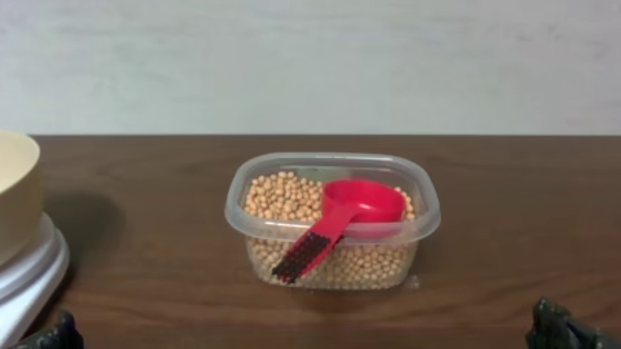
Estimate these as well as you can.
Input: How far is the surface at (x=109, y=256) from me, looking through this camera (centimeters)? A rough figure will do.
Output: roughly 39 centimeters
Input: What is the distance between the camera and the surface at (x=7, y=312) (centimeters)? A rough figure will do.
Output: roughly 30 centimeters
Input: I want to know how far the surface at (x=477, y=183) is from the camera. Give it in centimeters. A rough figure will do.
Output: roughly 51 centimeters
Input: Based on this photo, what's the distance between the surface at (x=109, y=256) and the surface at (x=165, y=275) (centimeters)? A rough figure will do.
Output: roughly 6 centimeters
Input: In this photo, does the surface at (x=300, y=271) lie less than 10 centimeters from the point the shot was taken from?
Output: no
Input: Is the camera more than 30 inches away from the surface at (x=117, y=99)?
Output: no
